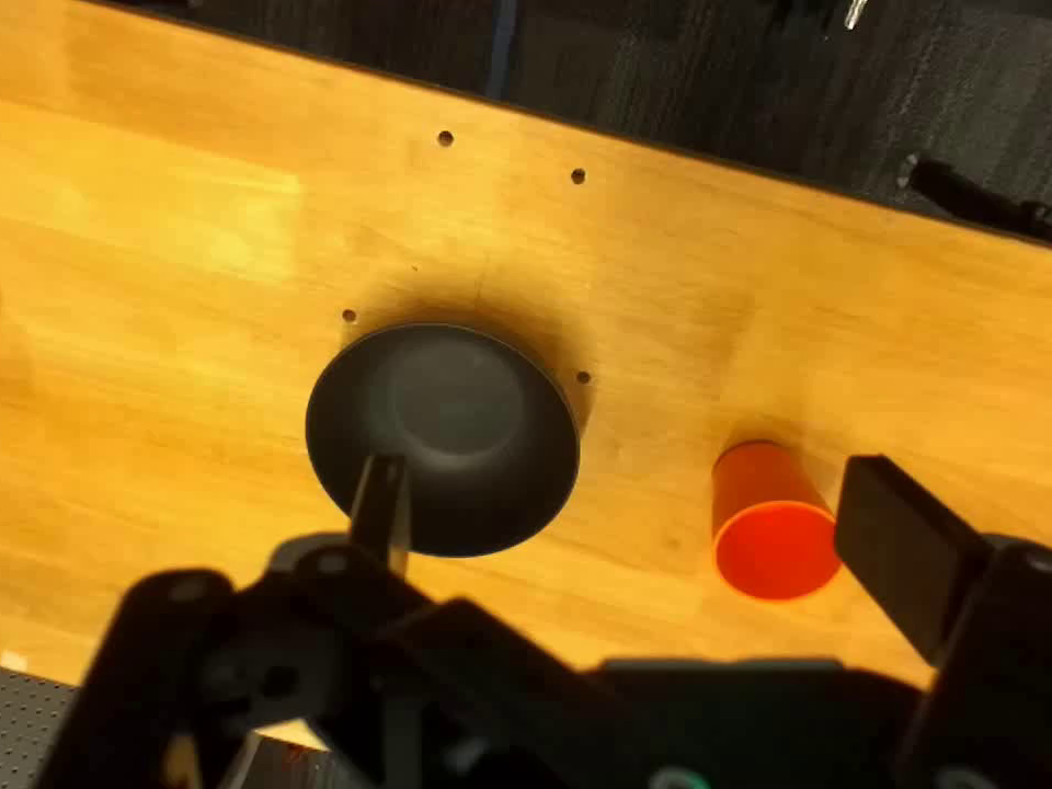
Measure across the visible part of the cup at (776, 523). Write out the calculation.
Physical size ≈ 9.9 cm
Edge pixels: (776, 444), (776, 599)
Size in the image = 599 − 444 = 155 px
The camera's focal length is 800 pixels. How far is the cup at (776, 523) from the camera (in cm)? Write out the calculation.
Distance from the camera = focal length × physical size ÷ size in the image = 800 × 9.9 ÷ 155 = 51.1 cm
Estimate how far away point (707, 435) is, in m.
0.540
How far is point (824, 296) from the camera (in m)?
0.483
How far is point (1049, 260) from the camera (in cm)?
45.5
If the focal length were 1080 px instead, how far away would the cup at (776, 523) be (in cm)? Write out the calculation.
Distance from the camera = focal length × physical size ÷ size in the image = 1080 × 9.9 ÷ 155 = 69.0 cm
